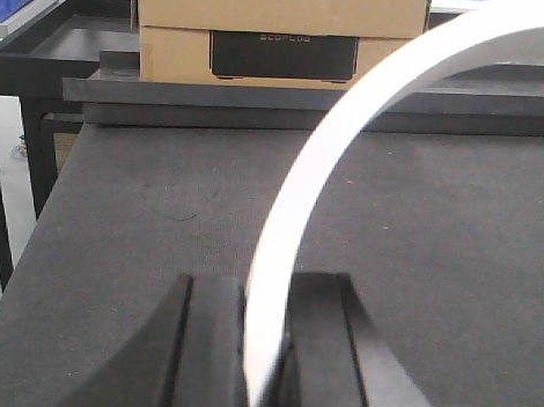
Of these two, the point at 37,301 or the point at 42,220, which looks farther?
the point at 42,220

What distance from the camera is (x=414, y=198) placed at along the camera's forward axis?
827 millimetres

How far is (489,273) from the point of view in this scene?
0.69 metres

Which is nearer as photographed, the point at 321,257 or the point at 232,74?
the point at 321,257

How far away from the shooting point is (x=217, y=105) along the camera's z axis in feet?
3.12

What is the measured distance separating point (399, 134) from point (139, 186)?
18.39 inches

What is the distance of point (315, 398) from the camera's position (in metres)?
0.07

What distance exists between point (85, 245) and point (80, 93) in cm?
33.9

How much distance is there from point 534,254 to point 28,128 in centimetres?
123.1

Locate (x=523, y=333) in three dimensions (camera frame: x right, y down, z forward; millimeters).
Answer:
(258, 132, 616)

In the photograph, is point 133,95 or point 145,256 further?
point 133,95

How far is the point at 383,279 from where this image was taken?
0.67 meters

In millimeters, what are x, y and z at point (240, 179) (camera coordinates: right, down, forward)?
(-47, -35, 836)

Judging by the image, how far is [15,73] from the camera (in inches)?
51.63

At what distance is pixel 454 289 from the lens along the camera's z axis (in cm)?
66.5

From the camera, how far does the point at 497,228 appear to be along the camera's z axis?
0.78 m

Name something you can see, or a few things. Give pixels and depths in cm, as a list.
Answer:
- PVC pipe (329, 153): 10.7 cm
- cardboard box (278, 7): 90.4 cm

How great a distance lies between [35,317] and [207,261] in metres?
0.19
